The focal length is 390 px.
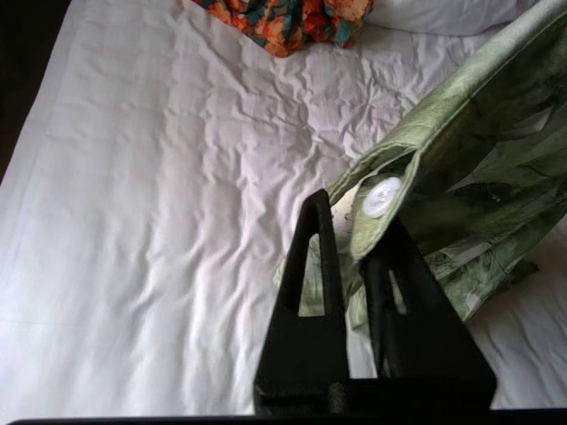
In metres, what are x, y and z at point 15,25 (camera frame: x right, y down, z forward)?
(-0.935, -0.654, 1.386)

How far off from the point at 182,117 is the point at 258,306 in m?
0.353

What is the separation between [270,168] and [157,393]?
36.7cm

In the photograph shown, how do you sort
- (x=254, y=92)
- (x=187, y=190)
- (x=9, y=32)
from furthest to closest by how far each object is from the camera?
(x=9, y=32), (x=254, y=92), (x=187, y=190)

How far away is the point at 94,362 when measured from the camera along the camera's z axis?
18.78 inches

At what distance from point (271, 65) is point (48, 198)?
0.454 meters

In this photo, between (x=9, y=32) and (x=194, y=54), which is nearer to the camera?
(x=194, y=54)

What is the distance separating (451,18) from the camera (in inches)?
31.54

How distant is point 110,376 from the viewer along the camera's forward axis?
1.547ft

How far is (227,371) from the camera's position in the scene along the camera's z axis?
0.490m

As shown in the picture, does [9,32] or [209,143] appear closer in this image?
[209,143]

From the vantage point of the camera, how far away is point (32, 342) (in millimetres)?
479

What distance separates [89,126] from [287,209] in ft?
1.147

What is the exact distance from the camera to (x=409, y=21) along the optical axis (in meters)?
0.811

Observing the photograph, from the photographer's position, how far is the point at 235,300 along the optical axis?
0.534m

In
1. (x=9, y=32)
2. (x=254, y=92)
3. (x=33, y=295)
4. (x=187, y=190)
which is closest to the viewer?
(x=33, y=295)

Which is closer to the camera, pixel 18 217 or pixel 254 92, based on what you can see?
pixel 18 217

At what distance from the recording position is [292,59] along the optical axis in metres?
0.766

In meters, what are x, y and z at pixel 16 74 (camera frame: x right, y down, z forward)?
(-0.882, -0.458, 1.308)

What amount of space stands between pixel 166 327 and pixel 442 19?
817mm

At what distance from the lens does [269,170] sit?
63.7cm

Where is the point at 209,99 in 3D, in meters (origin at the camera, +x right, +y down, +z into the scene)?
(-0.132, -0.203, 0.690)

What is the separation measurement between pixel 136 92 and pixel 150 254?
302mm
